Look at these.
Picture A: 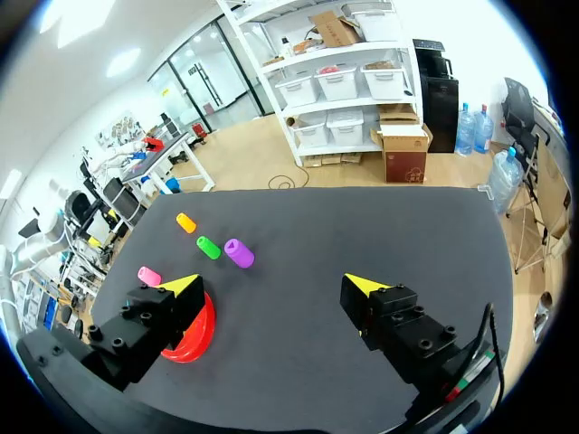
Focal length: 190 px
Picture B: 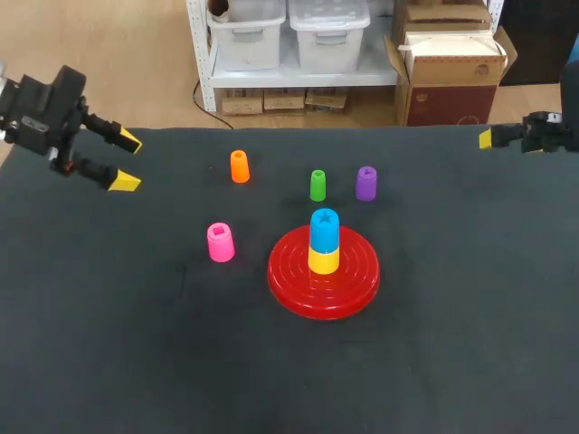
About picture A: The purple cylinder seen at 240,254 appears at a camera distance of 33.3 cm.
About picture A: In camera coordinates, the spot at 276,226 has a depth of 39.5 cm.
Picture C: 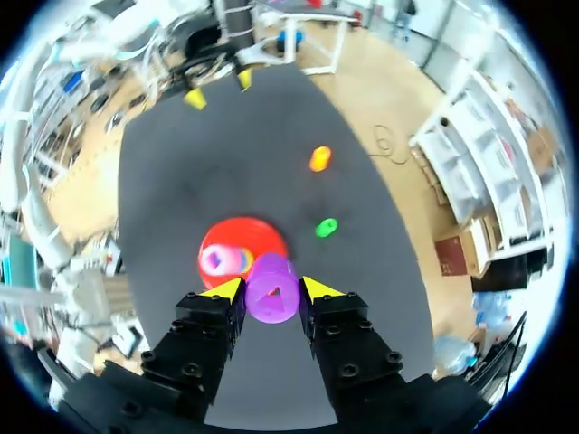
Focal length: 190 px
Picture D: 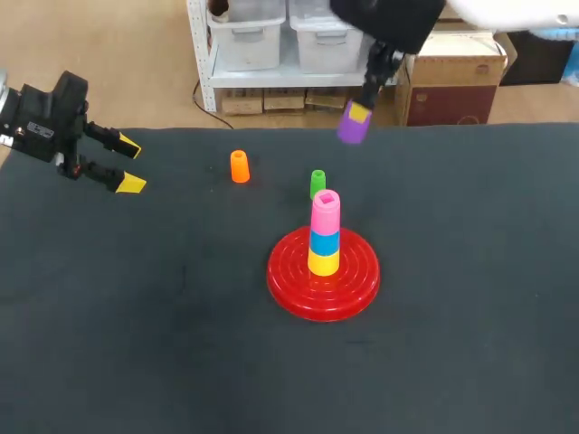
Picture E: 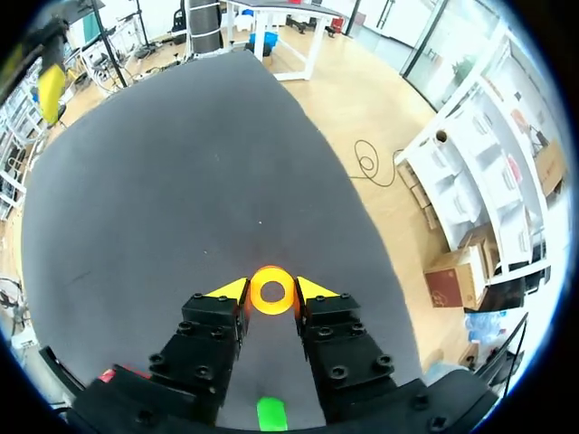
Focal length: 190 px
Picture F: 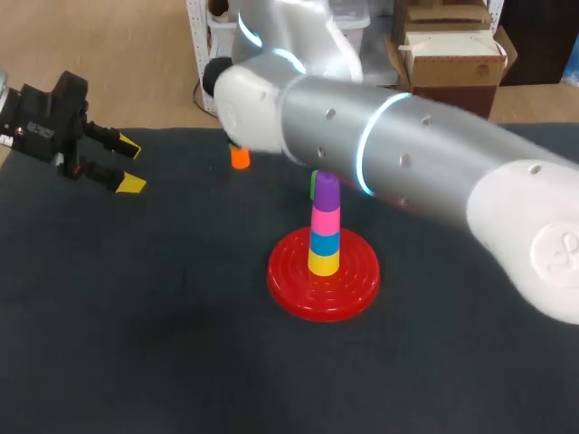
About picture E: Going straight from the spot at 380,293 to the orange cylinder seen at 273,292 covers 11.9 cm.
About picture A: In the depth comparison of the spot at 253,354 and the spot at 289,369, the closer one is the spot at 289,369.
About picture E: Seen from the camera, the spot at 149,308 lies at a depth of 14.9 cm.
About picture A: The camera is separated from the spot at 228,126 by 396.8 cm.
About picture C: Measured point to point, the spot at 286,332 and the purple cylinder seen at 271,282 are 30.1 cm apart.
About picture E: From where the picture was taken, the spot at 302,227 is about 19.3 cm away.
